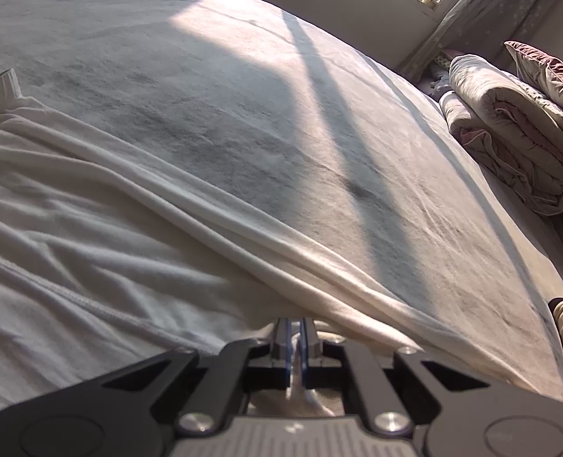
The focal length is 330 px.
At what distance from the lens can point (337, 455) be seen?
4.8cm

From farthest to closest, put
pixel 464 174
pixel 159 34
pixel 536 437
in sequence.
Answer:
pixel 464 174, pixel 159 34, pixel 536 437

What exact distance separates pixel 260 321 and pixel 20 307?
0.391 ft

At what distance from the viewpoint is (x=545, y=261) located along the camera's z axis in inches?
21.80

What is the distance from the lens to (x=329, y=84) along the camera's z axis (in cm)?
55.3

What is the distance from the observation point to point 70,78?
231 millimetres

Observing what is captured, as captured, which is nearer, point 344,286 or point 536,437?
point 536,437

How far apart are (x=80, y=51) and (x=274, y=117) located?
0.750 feet

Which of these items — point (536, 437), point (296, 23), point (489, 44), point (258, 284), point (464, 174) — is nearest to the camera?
point (536, 437)

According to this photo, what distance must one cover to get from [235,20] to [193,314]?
0.708 metres

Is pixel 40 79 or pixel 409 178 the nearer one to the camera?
pixel 40 79

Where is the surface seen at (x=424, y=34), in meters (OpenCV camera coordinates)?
(0.970, -1.364, 1.887)

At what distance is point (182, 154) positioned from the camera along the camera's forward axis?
0.232 m

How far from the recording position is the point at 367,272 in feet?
0.783

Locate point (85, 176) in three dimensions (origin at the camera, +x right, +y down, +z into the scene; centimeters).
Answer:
(-11.6, -3.2, 17.2)

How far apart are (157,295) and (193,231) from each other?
0.156ft

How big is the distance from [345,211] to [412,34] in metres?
2.275

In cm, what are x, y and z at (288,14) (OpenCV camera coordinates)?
(2.1, -84.5, 112.4)

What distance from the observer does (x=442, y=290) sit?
0.908 ft

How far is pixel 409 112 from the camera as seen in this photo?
2.501ft

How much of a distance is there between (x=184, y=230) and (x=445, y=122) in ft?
3.565

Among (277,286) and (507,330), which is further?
(507,330)

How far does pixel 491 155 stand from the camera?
0.826 metres
